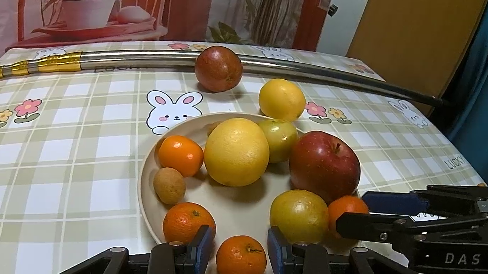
To move the red apple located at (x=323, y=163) onto the spot of the yellow lemon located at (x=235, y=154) by the shortest path, which way does it go in the image, right or left? Answer in JSON. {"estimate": "left"}
Which direction word would mislead someone about where the tangerine located at (x=184, y=220) is relative to the red apple, right or left? Answer in JSON. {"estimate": "right"}
After a quarter turn clockwise of the image, which of the tangerine located at (x=184, y=220) or the yellow lemon lies closer to the right edge? Answer in JSON. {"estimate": "the yellow lemon"}
